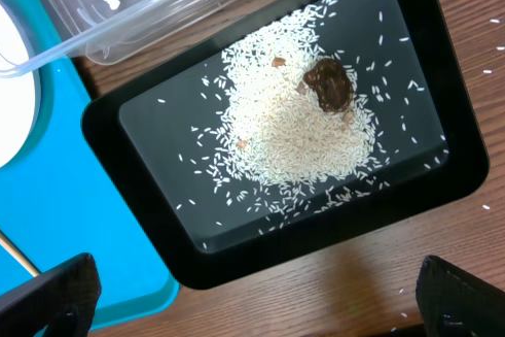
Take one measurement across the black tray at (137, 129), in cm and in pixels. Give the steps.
Actual size ~ 27.5 cm
Edges: (118, 187), (455, 62)
Size in the image = sqrt((455 - 118)**2 + (187 - 62)**2) = 359 px
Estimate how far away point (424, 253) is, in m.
0.310
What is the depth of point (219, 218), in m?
0.318
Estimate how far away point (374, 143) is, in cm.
28.1
